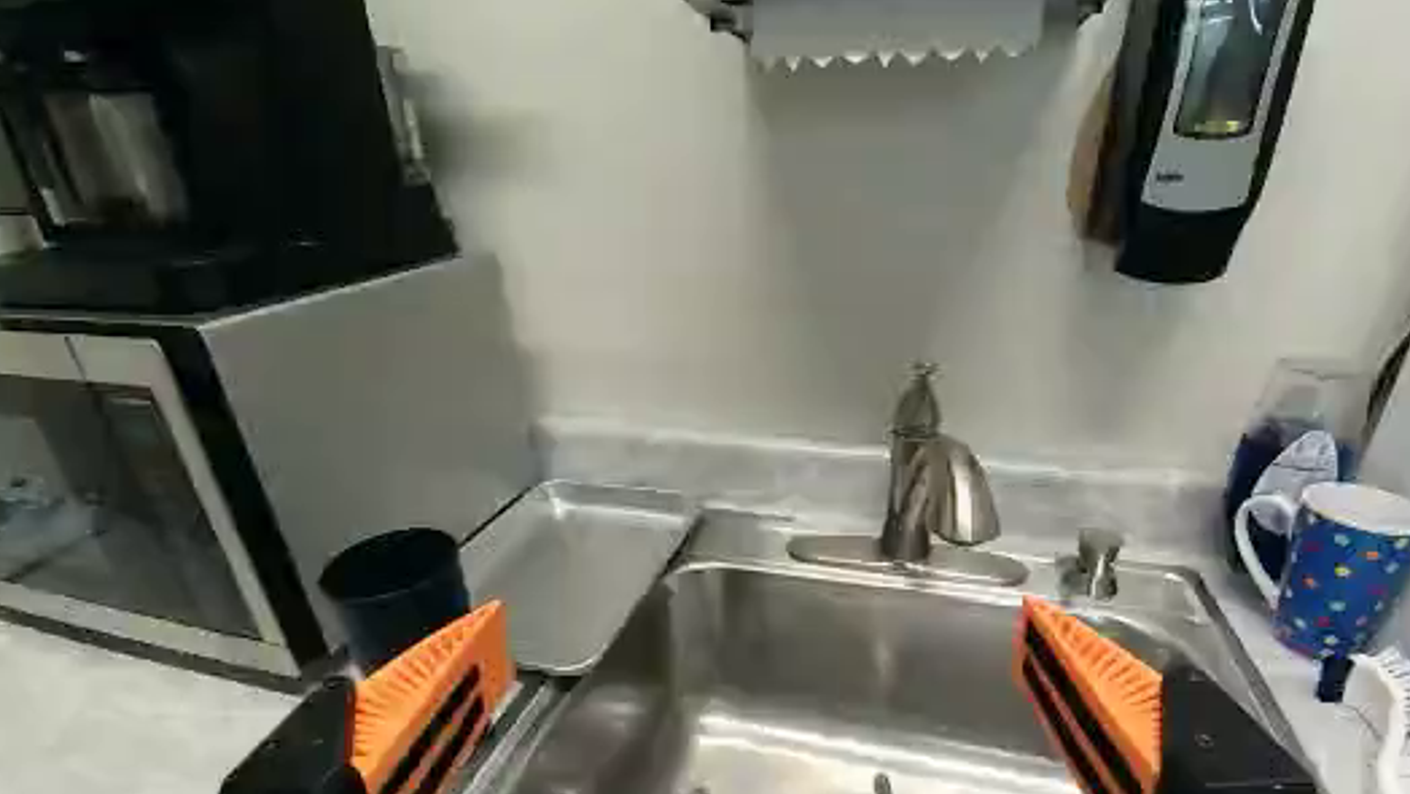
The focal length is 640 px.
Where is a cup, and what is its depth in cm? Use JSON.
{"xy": [1357, 536], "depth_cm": 50.3}
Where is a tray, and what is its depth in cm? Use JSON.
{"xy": [574, 553], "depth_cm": 74.3}
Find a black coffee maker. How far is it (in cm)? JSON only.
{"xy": [173, 100], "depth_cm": 50.1}
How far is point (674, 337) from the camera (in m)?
0.781
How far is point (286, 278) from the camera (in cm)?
51.0
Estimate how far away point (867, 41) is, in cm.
44.6
